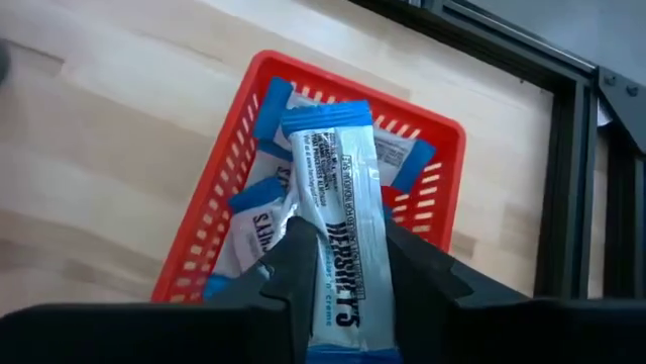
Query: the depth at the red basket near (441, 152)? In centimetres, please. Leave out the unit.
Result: 17.5
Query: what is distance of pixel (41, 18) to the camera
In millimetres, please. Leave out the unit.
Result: 197
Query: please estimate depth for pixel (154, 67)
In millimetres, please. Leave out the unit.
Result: 205
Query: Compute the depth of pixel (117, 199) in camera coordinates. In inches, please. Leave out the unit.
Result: 7.2
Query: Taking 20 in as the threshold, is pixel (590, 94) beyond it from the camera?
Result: no
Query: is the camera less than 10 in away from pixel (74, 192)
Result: yes
